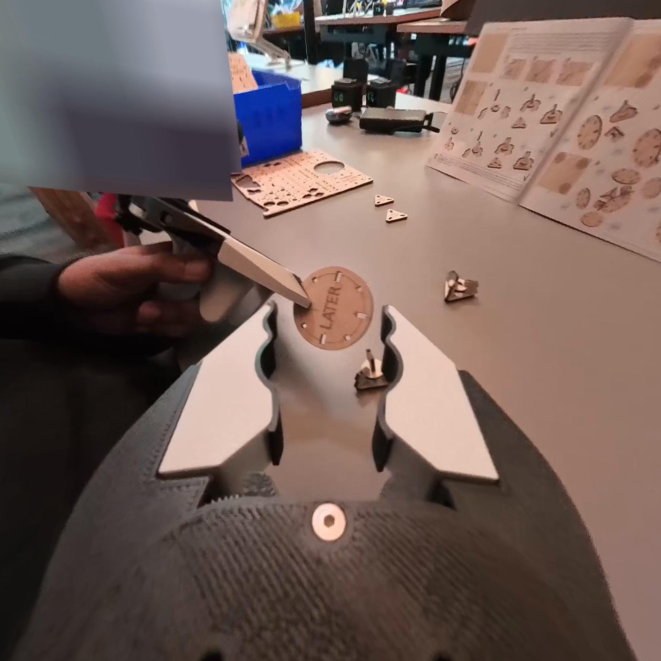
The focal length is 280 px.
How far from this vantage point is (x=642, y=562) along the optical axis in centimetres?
13.9

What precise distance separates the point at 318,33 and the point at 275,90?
324.1 centimetres

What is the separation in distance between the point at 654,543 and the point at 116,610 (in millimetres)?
234

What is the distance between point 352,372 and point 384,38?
2.740 metres

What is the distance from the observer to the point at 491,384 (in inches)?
8.08

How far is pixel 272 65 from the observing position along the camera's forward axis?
110.3 cm

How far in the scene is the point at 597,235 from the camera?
30.7 centimetres

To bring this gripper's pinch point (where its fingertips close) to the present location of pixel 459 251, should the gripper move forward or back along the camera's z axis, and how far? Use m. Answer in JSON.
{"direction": "forward", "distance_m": 0.156}

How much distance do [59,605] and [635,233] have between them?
0.454 metres

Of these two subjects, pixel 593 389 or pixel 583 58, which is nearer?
pixel 593 389

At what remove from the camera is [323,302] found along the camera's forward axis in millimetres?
177

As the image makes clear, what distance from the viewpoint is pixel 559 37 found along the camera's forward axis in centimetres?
30.6

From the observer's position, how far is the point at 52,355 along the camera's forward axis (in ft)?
0.716

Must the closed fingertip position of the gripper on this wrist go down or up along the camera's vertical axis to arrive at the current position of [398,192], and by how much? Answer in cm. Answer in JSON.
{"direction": "up", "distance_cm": 19.0}

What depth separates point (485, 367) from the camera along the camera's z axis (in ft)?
0.703

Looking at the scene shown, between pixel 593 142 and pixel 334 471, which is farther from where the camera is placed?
pixel 593 142

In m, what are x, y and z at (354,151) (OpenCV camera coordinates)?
(0.046, -0.338, 0.524)

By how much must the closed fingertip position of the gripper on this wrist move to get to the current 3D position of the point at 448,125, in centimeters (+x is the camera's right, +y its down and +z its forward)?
(18.2, -30.3, 27.7)

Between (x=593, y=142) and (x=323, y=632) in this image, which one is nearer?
(x=323, y=632)

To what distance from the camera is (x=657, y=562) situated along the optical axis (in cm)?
13.8

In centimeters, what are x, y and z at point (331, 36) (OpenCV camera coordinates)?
(1.0, -253.9, 239.3)

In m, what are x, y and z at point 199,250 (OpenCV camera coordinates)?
(-0.089, -0.054, 0.188)

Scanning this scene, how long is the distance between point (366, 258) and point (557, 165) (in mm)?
252

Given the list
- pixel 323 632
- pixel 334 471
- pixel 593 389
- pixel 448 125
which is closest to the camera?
pixel 323 632

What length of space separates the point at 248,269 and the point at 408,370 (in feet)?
0.405

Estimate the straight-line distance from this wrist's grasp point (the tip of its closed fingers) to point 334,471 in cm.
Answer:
10.5

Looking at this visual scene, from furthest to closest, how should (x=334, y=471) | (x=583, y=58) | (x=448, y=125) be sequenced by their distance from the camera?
(x=448, y=125)
(x=583, y=58)
(x=334, y=471)
